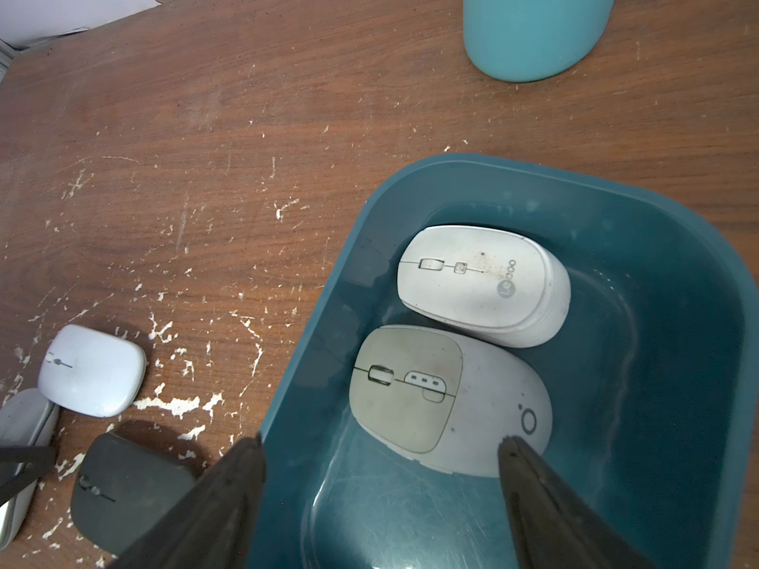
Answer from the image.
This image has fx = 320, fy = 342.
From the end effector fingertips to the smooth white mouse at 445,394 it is 6.7cm.
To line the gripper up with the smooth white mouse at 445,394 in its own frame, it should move 3.2cm to the right and 2.7cm down.
